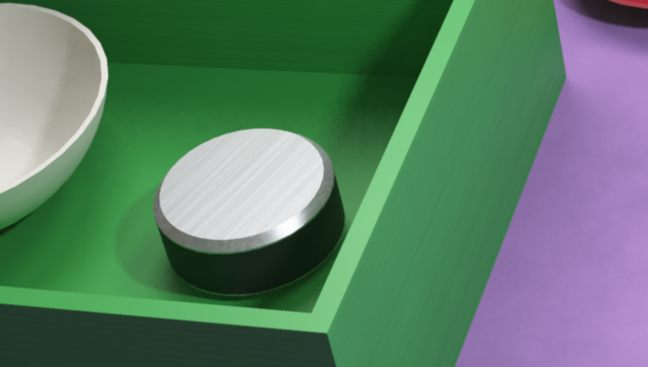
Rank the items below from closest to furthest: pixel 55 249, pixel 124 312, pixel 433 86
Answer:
pixel 124 312
pixel 433 86
pixel 55 249

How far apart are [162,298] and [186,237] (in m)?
0.039

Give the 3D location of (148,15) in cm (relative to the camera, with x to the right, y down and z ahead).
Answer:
(-8.9, -8.5, 119.8)

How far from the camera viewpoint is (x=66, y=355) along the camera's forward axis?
0.926 metres

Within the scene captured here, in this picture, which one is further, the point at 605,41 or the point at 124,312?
the point at 605,41

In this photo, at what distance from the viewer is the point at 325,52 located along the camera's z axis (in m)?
1.176

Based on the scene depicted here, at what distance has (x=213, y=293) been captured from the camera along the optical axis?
1.069 meters

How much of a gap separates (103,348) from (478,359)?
0.181 metres

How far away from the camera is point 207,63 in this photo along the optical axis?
1.207 metres

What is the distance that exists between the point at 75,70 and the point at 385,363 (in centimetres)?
31.6

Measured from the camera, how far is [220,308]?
2.920 ft

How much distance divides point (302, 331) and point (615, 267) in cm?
21.8

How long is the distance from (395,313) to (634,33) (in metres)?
0.289

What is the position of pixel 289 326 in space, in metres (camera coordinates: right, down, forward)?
(-0.013, 0.053, 0.874)

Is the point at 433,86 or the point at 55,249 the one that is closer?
the point at 433,86

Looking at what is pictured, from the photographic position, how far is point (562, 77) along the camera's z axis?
1.143 meters

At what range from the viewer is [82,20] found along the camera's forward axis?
121.5 cm

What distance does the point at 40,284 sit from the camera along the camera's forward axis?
3.626 ft

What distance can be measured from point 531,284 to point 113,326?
0.725 feet

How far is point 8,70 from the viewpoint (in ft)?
3.950

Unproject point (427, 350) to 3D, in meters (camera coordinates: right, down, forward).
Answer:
(0.043, 0.069, 0.977)

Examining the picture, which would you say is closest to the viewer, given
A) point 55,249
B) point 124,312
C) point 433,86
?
point 124,312

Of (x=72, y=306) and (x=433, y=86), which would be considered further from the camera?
(x=433, y=86)
